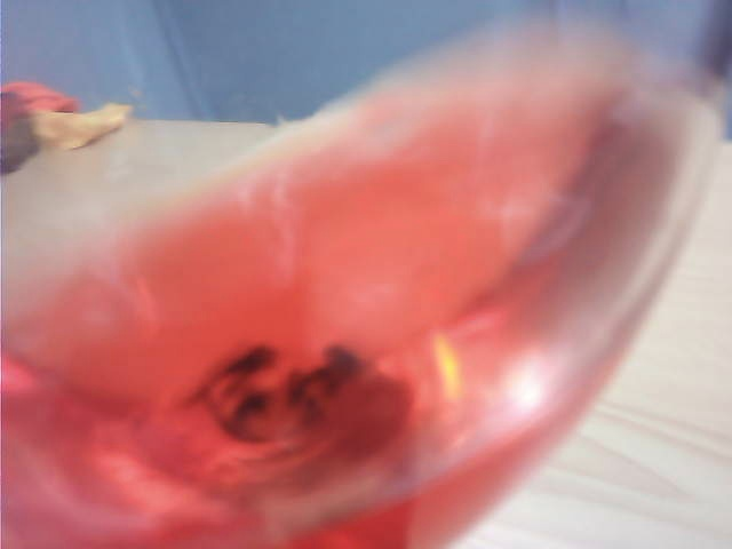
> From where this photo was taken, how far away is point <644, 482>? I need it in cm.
19.1 cm
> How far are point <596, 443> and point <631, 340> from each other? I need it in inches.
2.7 in
